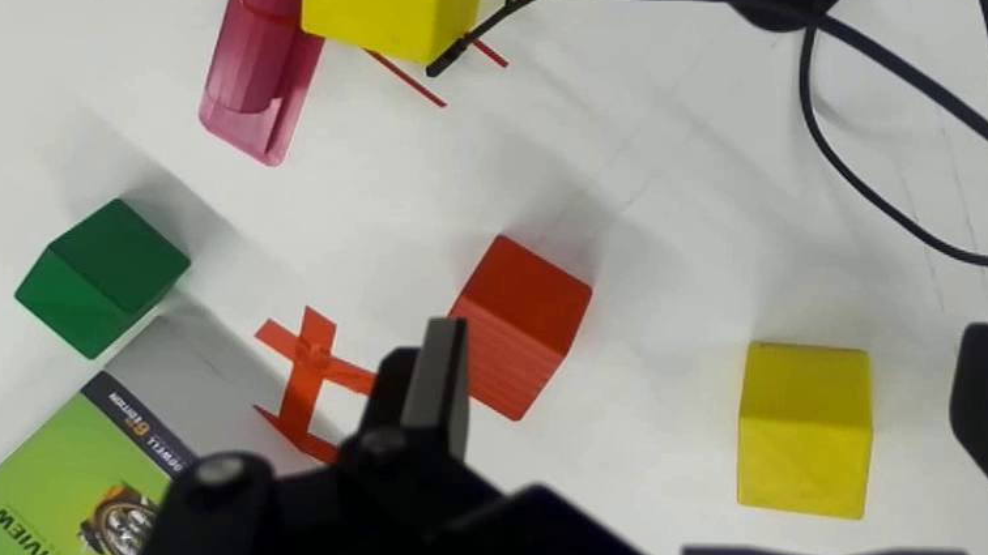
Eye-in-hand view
- the yellow cube near (806, 428)-the green cube near (101, 277) closer to camera: the yellow cube
- the green book-the red cube near (520, 327) closer to camera: the red cube
- width (the yellow cube near (806, 428)): 5.1 cm
- width across the green cube near (101, 277): 7.2 cm
